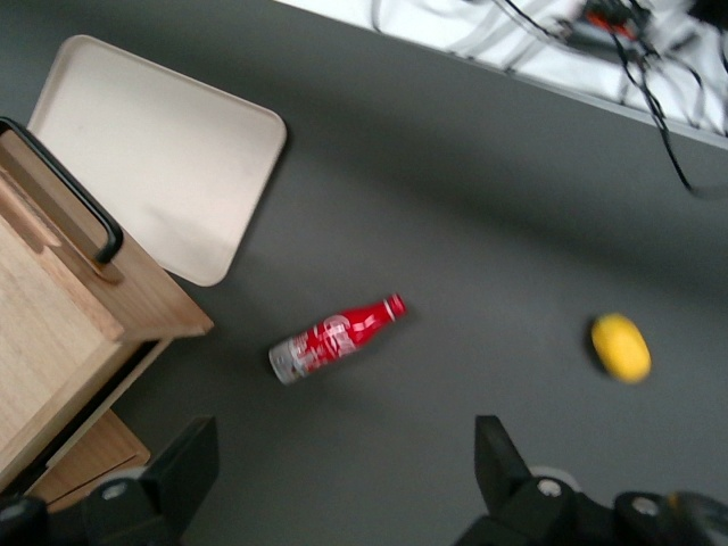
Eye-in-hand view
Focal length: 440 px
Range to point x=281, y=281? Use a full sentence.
From where the picture was taken, point x=281, y=281 is about 0.625 m away.

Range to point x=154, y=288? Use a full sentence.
From where the picture was taken, point x=154, y=288 is about 0.413 m away.

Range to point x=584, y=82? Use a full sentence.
From where the picture was taken, point x=584, y=82 is about 0.581 m away.

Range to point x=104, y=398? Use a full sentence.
From where the picture was taken, point x=104, y=398 is about 0.388 m away.

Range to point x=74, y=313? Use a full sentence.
From where the picture was taken, point x=74, y=313 is about 0.338 m away.

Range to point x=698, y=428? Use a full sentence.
From where the picture was taken, point x=698, y=428 is about 0.556 m away.

